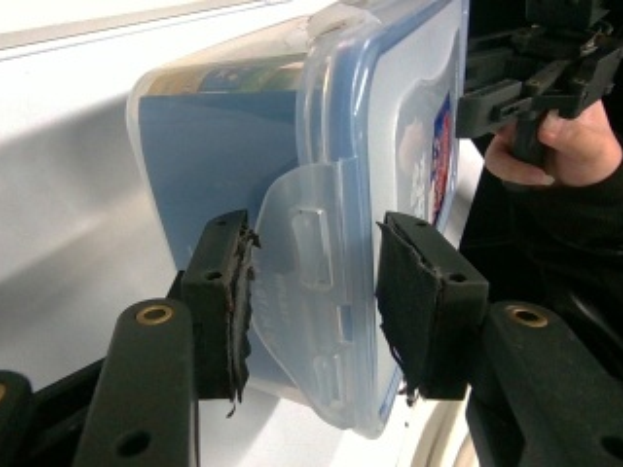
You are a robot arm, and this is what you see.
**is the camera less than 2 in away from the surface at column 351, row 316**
No.

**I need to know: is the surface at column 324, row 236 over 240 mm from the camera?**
No.

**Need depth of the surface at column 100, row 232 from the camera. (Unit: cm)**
About 15.2 cm from the camera.

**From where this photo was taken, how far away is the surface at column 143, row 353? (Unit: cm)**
Approximately 5.9 cm.

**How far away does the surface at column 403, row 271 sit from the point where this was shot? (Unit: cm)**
Close to 9.0 cm.

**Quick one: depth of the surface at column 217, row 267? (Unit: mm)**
It's roughly 78 mm from the lens.

